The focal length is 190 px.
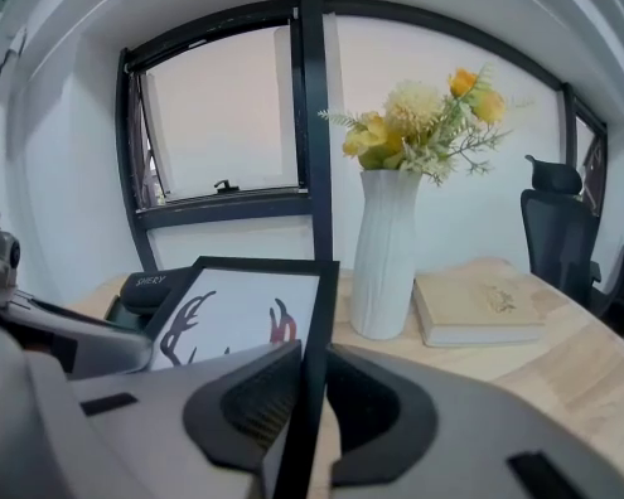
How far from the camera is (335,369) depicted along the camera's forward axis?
92mm

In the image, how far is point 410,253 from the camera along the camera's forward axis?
220mm

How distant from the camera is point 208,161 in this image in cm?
82.8

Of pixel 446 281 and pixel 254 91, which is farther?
pixel 254 91

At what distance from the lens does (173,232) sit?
2.677 ft

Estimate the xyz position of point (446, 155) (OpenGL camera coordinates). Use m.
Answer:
(0.124, 0.088, -0.144)

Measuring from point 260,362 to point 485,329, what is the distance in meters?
0.301

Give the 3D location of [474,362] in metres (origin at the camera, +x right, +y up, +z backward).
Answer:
(0.220, -0.154, -0.186)

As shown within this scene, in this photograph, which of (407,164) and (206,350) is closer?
(206,350)

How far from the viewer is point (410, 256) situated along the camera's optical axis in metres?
0.221

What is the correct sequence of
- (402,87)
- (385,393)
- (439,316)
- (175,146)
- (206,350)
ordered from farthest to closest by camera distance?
(175,146)
(439,316)
(402,87)
(206,350)
(385,393)

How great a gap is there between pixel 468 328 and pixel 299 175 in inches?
27.19

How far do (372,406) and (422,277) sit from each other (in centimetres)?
33.0

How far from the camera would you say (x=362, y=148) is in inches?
7.61

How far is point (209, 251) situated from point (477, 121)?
0.977 metres

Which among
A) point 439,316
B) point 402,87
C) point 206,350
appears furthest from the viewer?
point 439,316

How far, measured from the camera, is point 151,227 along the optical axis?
0.772 m

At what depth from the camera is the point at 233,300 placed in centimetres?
14.7

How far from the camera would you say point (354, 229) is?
2.553 ft

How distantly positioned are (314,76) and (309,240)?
63.2cm

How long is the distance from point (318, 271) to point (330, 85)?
80.7 cm

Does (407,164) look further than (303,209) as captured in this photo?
No

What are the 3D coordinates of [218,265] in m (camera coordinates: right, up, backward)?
(-0.088, -0.015, -0.170)
